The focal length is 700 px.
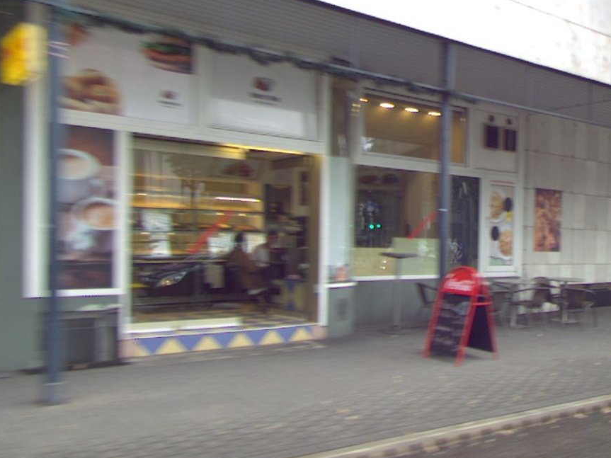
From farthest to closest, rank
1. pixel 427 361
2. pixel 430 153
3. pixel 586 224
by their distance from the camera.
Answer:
pixel 586 224, pixel 430 153, pixel 427 361

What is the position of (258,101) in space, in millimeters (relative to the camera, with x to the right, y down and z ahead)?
(-544, -1526, 9081)

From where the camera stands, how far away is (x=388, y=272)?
11.3 m

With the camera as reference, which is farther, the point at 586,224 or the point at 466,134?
the point at 586,224

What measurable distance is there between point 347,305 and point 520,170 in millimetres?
4989

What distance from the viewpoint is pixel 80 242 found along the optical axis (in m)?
7.93

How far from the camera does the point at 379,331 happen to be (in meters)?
9.95

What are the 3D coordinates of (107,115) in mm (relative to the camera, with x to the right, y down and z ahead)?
(-2060, -1157, 8065)

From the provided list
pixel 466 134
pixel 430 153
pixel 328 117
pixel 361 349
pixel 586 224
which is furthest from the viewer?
pixel 586 224

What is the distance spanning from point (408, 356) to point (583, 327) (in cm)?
420

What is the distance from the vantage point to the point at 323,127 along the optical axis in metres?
9.48

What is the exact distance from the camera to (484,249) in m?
12.3

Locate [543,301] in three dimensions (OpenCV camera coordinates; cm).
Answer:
(379, 111, 1077)

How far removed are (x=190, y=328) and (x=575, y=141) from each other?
8861 millimetres

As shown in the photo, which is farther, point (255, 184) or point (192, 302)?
point (255, 184)

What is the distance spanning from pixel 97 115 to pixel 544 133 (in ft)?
27.9

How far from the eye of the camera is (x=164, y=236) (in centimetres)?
1292

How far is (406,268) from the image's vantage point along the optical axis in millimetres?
11515

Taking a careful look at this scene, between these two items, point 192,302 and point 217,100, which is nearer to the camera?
point 217,100

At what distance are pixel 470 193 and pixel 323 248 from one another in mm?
3191

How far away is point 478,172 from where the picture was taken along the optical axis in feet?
39.8

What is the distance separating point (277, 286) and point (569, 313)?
219 inches

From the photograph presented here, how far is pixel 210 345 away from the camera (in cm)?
863
